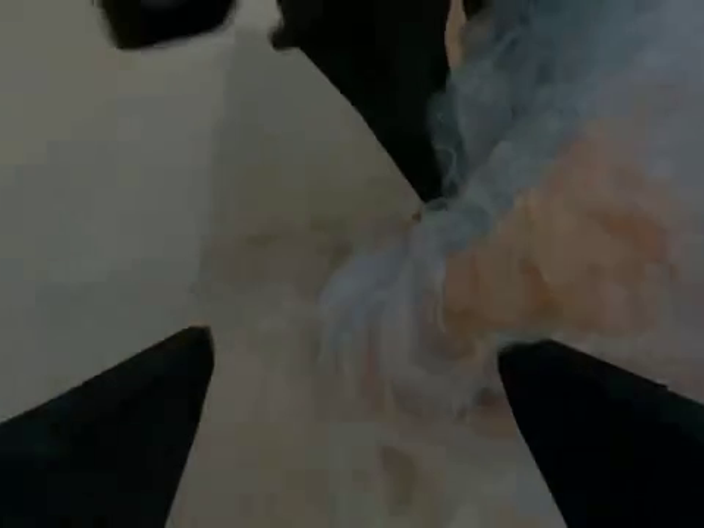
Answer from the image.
Prompt: In this picture, how far from the camera is the spot at 448,411? No need to be exact.
Response: 8 inches

Prompt: Is the spot at 260,430 farther from the camera than the spot at 404,99? Answer yes or no.
Response: Yes

Prompt: the depth at the spot at 357,147? No need to be exact.
Response: 10 inches

Prompt: what is distance of the spot at 456,191 to the camera
No need to be exact.
Response: 6 inches

Prompt: How far from the camera would you say the spot at 165,326 is? No need to be exact.
Response: 7 inches

Prompt: depth of the spot at 141,335
No need to be exact.
Response: 7 inches

Prompt: Give an estimate of the distance between the spot at 357,147 and the spot at 141,335. No need to be exact.
Response: 6 inches

